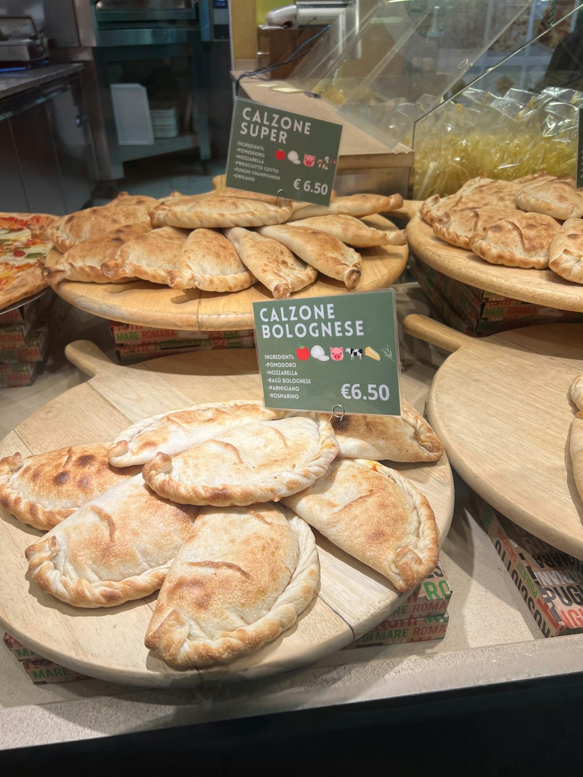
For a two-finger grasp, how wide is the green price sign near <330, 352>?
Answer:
Around 15.0 centimeters, I'd say.
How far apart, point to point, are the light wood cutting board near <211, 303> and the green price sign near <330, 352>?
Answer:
It's about 28.4 centimeters.
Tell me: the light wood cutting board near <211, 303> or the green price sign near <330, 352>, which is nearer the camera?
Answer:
Should be the green price sign.
